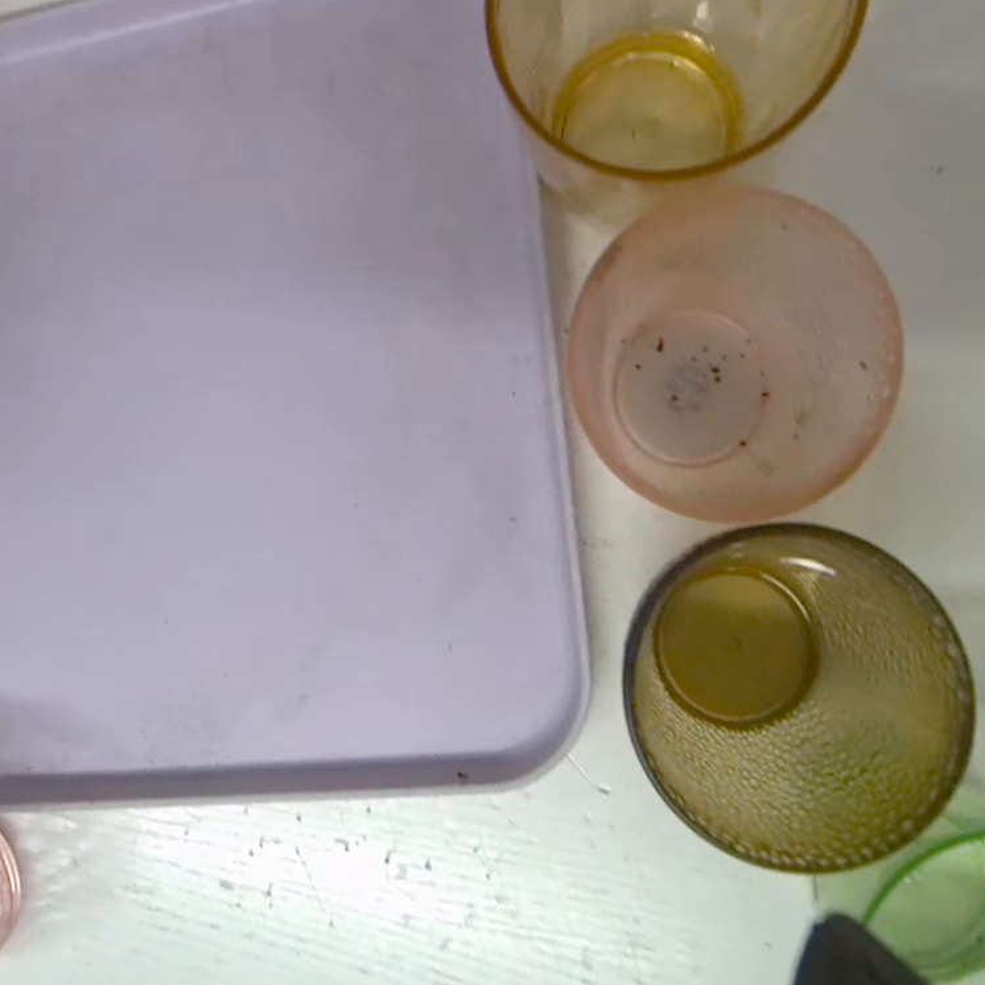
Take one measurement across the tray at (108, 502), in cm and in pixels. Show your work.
Actual span ≈ 27.3 cm
Edges: (75, 3), (112, 798)
Span in the image = √((112 − 75)² + (798 − 3)²) = 796 px
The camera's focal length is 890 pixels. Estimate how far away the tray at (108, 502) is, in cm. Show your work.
Distance from the camera = focal length × actual span ÷ span in the image = 890 × 27.3 ÷ 796 = 30.5 cm
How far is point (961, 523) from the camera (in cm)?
26.3
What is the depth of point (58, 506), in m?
0.329
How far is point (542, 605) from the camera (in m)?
0.287
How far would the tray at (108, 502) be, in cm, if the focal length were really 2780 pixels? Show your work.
Distance from the camera = focal length × actual span ÷ span in the image = 2780 × 27.3 ÷ 796 = 95.3 cm
